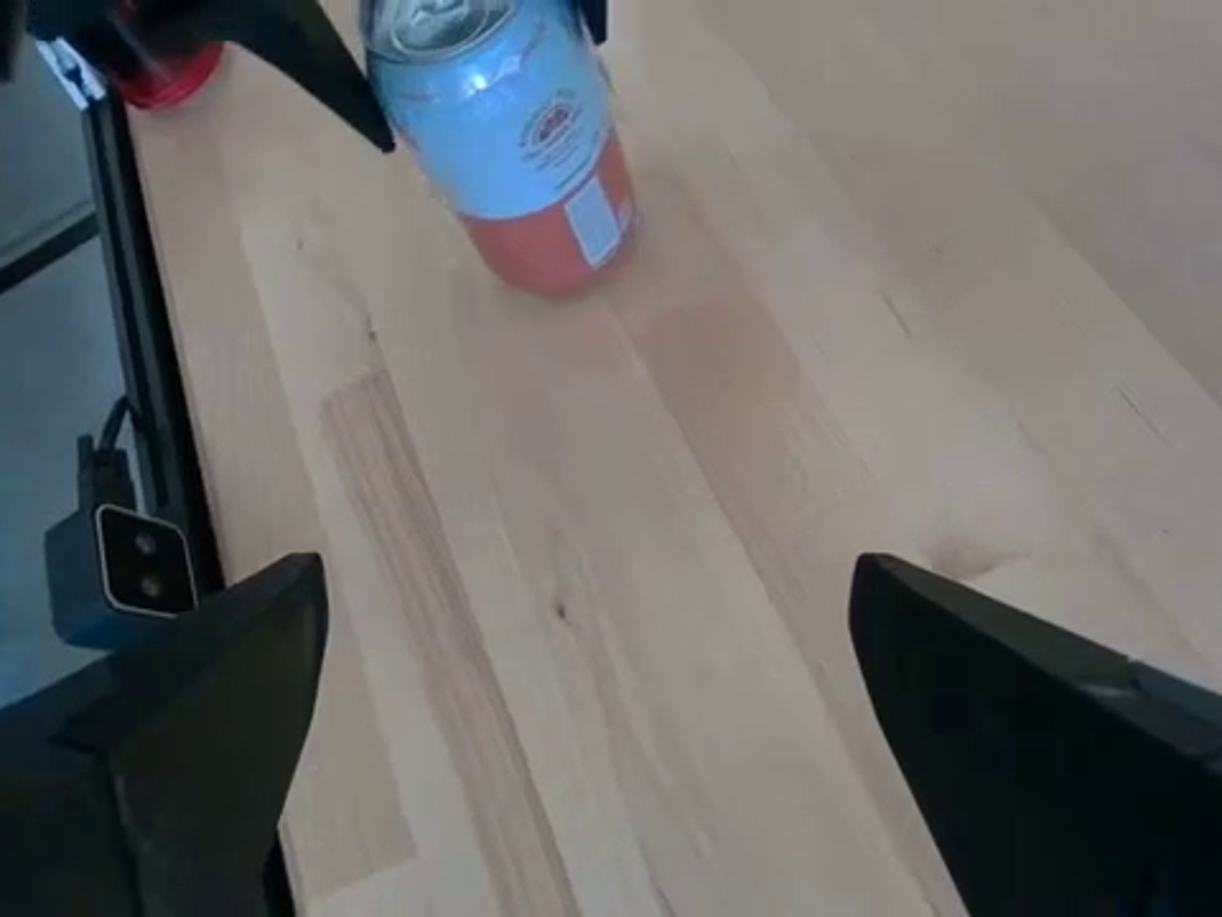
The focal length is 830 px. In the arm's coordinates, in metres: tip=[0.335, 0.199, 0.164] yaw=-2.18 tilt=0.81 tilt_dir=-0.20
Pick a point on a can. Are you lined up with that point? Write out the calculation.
Can: at (482, 64)
Where the gripper would land, going straight down: (770, 702)
Offset right in the picture: about -0.044 m
Offset up in the picture: about 0.159 m
Picture right, in the arm's axes = (cos(yaw), sin(yaw)) = (cos(-2.18), sin(-2.18)) = (-0.572, -0.820)
Picture up, in the arm's axes = (-sin(yaw), cos(yaw)) = (0.820, -0.572)
Move = offset right * picture right + offset up * picture up = -0.044 * (-0.572, -0.820) + 0.159 * (0.820, -0.572) = (0.156, -0.055) m
New position = tip + move = (0.335, 0.199) + (0.156, -0.055) = (0.491, 0.144) m
Distance to move = sqrt(0.156^2 + (-0.055)^2) = 0.165 m
Lined up (within 0.02 m)? 0.165 >= 0.02, so no
